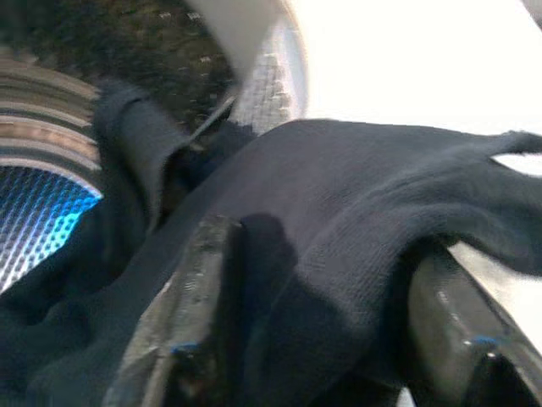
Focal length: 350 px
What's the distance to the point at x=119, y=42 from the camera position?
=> 0.438 m
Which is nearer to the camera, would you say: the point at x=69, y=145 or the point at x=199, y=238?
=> The point at x=199, y=238
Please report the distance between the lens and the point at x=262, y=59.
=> 0.201 m
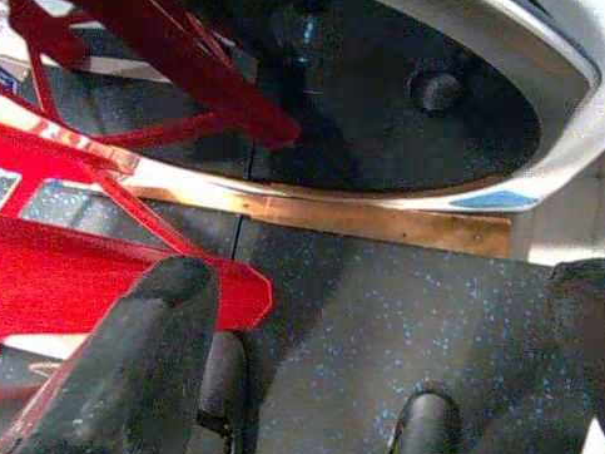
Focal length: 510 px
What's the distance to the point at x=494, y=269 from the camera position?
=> 0.587 m
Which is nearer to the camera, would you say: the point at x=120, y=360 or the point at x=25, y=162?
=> The point at x=120, y=360
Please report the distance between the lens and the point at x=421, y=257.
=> 0.610 m
